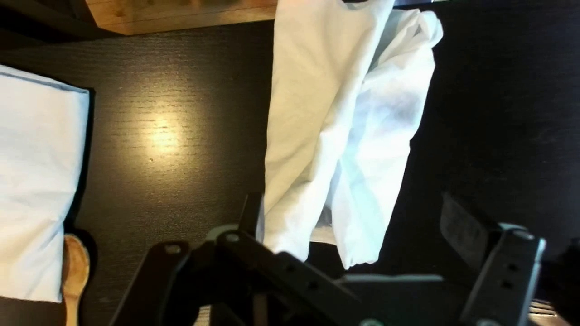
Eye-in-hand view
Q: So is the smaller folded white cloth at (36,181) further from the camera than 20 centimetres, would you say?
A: Yes.
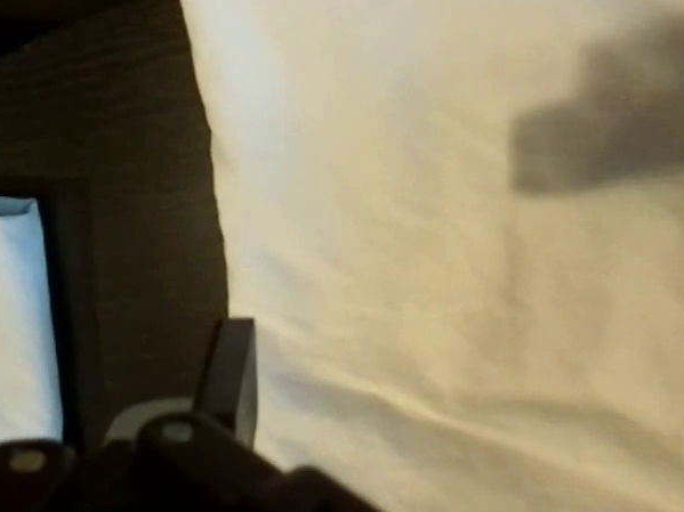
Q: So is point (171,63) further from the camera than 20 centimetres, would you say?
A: Yes.
